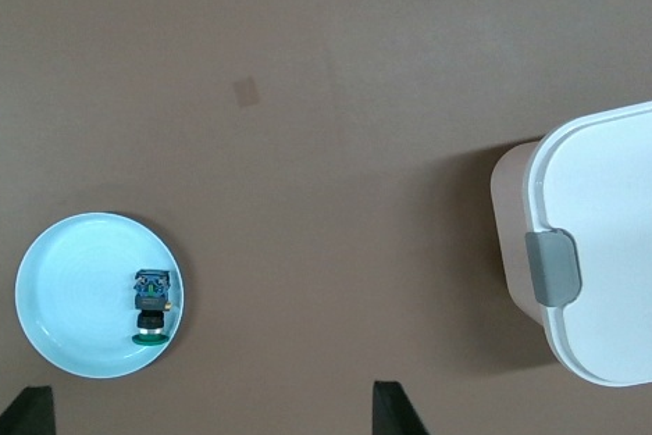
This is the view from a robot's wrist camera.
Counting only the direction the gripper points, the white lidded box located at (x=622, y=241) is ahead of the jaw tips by 28.2 cm.
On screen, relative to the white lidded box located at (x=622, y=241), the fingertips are lower.
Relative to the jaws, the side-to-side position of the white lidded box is 32.0 cm to the right.
